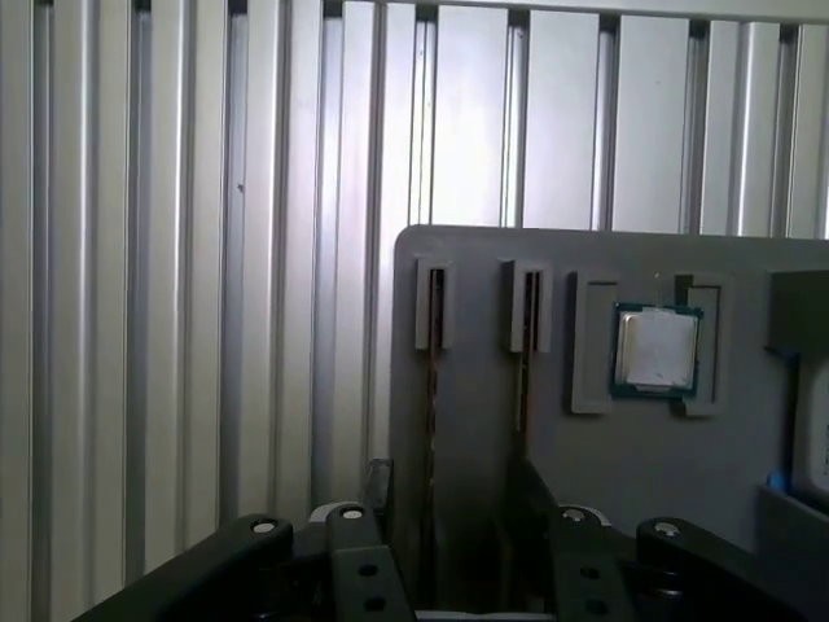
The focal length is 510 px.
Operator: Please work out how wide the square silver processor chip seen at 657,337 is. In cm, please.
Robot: Roughly 3 centimeters.
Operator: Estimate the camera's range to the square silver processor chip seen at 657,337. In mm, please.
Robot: Looks like 203 millimeters.
